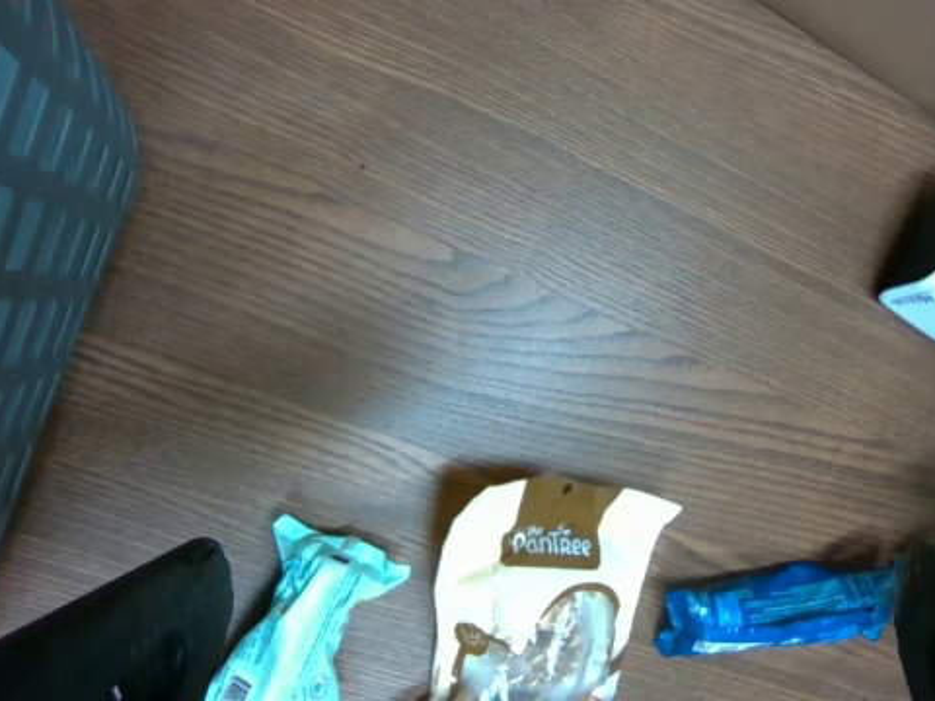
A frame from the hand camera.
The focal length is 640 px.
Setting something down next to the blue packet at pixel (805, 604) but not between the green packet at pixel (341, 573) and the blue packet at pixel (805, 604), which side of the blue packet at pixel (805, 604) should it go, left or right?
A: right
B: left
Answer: A
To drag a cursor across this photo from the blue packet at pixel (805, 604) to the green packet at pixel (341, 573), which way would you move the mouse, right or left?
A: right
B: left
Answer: B
